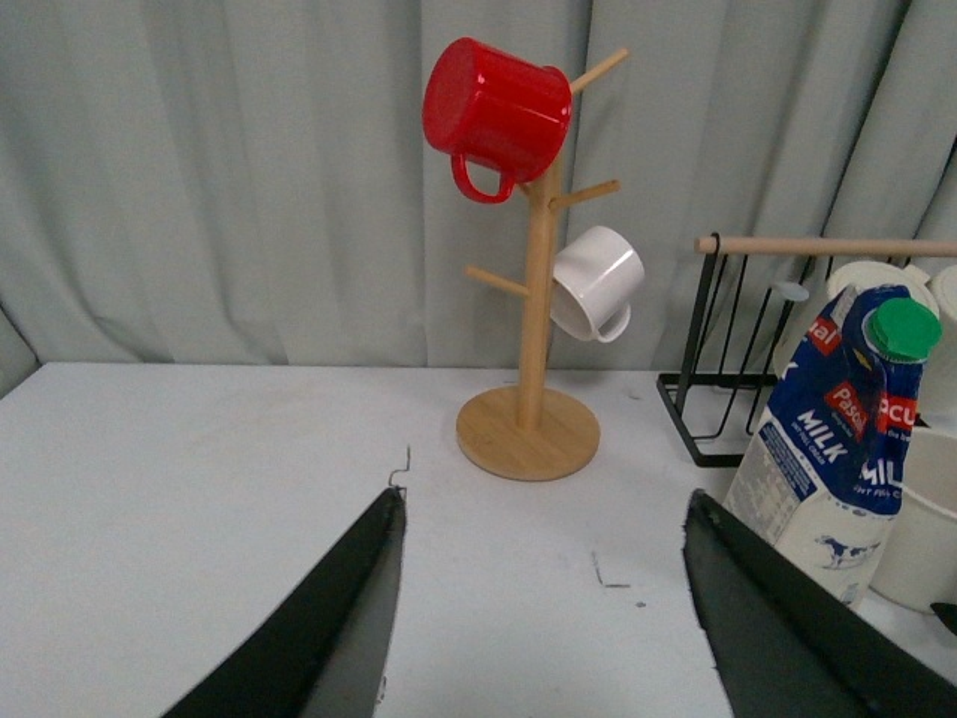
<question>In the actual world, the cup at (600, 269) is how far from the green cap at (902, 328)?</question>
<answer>0.212 m</answer>
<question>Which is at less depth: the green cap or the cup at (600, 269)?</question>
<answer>the green cap</answer>
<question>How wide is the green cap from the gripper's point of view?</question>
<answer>0.031 m</answer>
